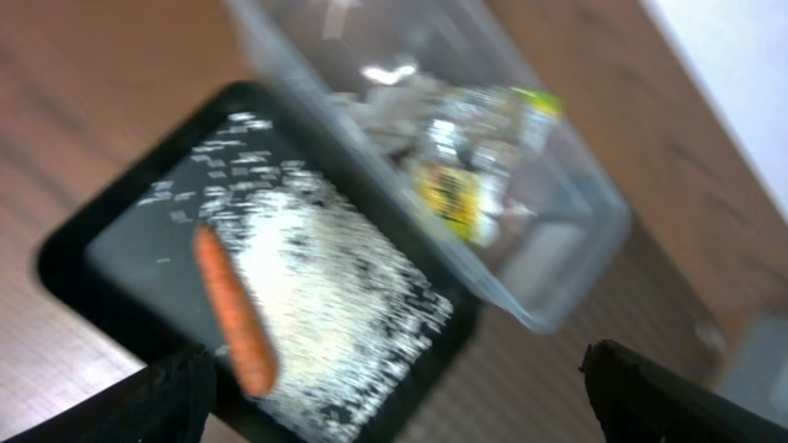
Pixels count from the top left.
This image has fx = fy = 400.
If the carrot were knocked straight sideways toward the closer of the photo's left and right edges, which edge would it head for, right or left?
Answer: left
Using clock directions with 12 straight ahead, is the carrot nearer 9 o'clock or 3 o'clock for someone behind the camera facing the same way?
Answer: 9 o'clock
Say someone nudges the black tray at 111,302 straight away from the middle of the picture. Would it slide left or right?
Answer: left
To keep a napkin apart from the black tray at 111,302, which side of the photo, right or left, should it be placed on?
Answer: right
